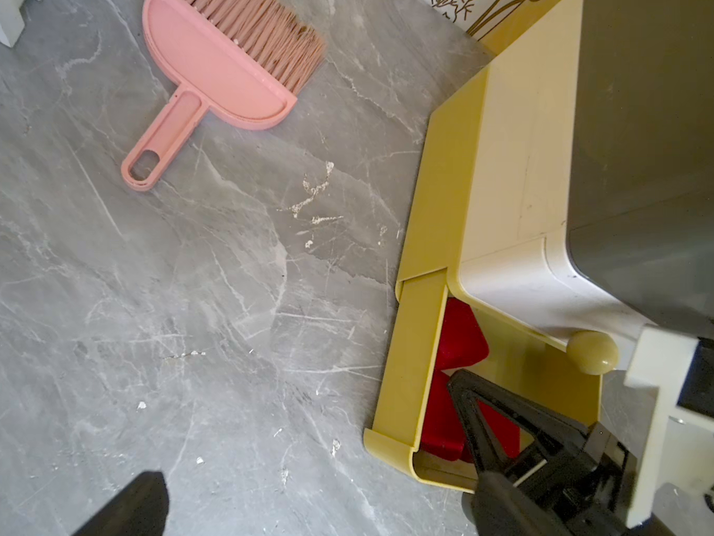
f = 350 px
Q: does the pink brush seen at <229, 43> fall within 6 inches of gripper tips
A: Nope.
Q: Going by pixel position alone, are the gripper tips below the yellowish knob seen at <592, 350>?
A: Yep.
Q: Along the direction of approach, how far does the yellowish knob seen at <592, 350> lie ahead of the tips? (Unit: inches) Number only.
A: 5.2
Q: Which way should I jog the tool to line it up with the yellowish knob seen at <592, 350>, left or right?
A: right
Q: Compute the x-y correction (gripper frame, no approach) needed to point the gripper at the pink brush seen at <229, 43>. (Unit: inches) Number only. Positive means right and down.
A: -2.5, -5.0
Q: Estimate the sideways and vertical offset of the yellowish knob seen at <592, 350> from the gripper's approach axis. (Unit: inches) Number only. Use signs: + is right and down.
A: 7.3, 1.9
